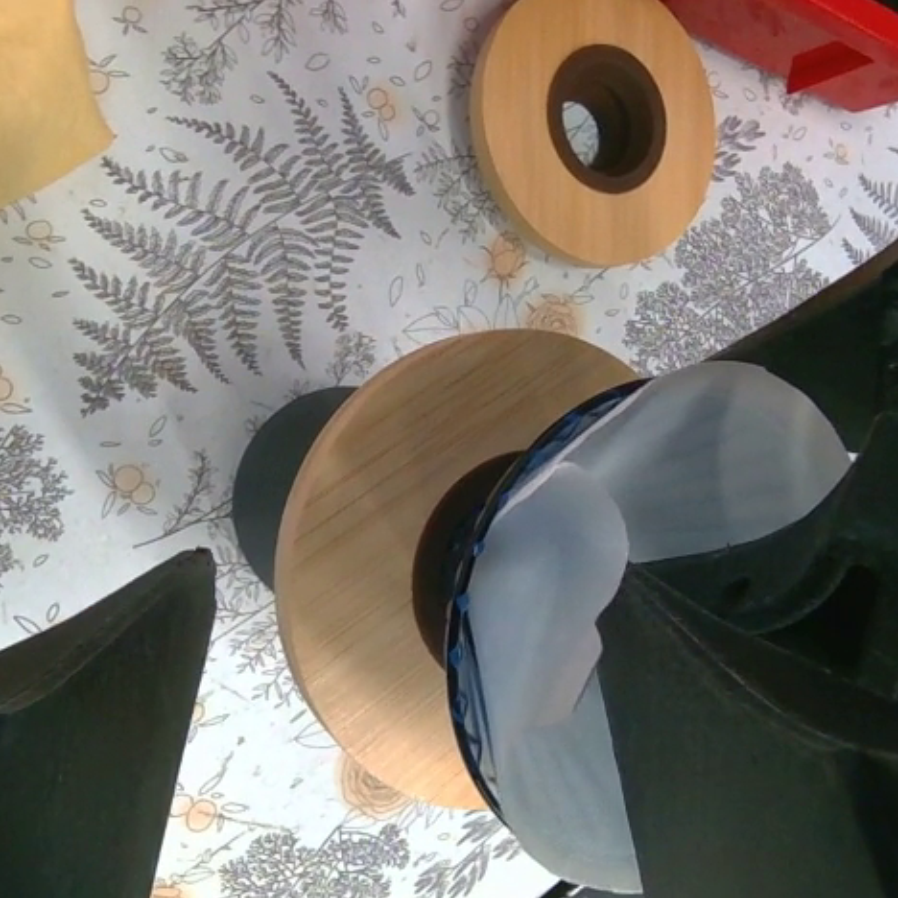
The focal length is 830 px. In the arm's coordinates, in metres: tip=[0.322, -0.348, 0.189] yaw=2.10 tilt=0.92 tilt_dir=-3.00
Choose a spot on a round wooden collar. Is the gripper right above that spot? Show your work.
Round wooden collar: pixel (463, 400)
Going straight down, the gripper lands at: (331, 539)
Gap right in the image: about 0.031 m
Gap up in the image: about 0.032 m
Image right, in the arm's axes = (cos(yaw), sin(yaw)) = (cos(2.10), sin(2.10)) = (-0.505, 0.863)
Image up, in the arm's axes = (-sin(yaw), cos(yaw)) = (-0.863, -0.505)
Move = gap right * image right + gap up * image up = 0.031 * (-0.505, 0.863) + 0.032 * (-0.863, -0.505) = (-0.043, 0.011) m
Target = tip + move = (0.322, -0.348) + (-0.043, 0.011) = (0.279, -0.337) m
Length of the move = sqrt((-0.043)^2 + 0.011^2) = 0.044 m
Lined up (within 0.02 m)? 0.044 >= 0.02, so no
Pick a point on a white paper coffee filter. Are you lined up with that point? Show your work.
White paper coffee filter: pixel (712, 461)
Going straight down, the gripper lands at: (331, 539)
Gap right in the image: about 0.057 m
Gap up in the image: about 0.019 m
Image right, in the arm's axes = (cos(yaw), sin(yaw)) = (cos(2.10), sin(2.10)) = (-0.505, 0.863)
Image up, in the arm's axes = (-sin(yaw), cos(yaw)) = (-0.863, -0.505)
Move = gap right * image right + gap up * image up = 0.057 * (-0.505, 0.863) + 0.019 * (-0.863, -0.505) = (-0.045, 0.040) m
Target = tip + move = (0.322, -0.348) + (-0.045, 0.040) = (0.277, -0.308) m
Length of the move = sqrt((-0.045)^2 + 0.040^2) = 0.060 m
Lined up (within 0.02 m)? 0.060 >= 0.02, so no
